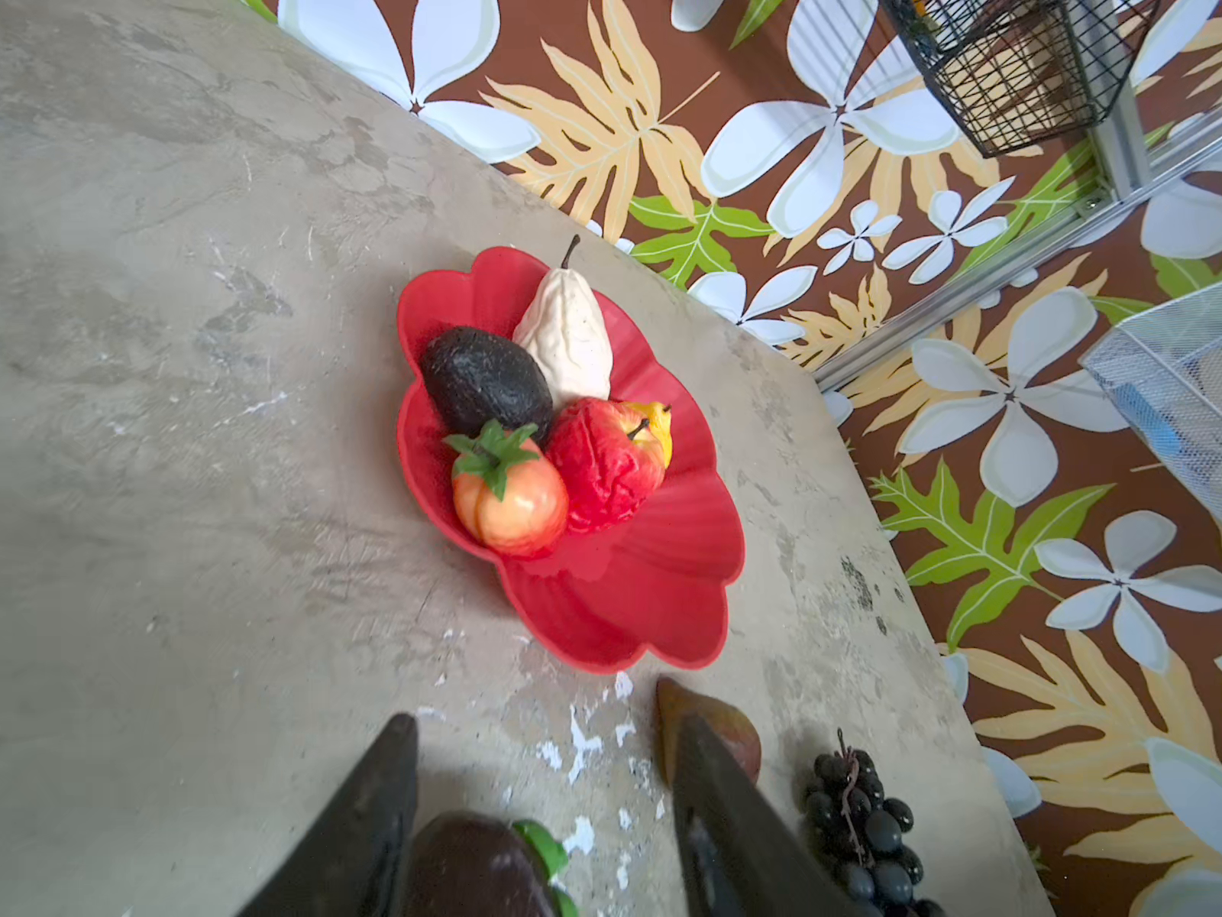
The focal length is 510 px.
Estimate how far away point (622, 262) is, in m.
0.559
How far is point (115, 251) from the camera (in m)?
0.227
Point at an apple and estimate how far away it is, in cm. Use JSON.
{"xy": [602, 464], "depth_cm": 27.4}
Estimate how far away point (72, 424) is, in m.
0.189
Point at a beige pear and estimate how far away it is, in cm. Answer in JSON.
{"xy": [566, 333], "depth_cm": 30.0}
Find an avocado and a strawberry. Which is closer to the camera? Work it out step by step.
Avocado: at (483, 380), depth ≈ 25.7 cm
Strawberry: at (510, 501), depth ≈ 22.5 cm
Comparison: 22.5 < 25.7
Closer: strawberry
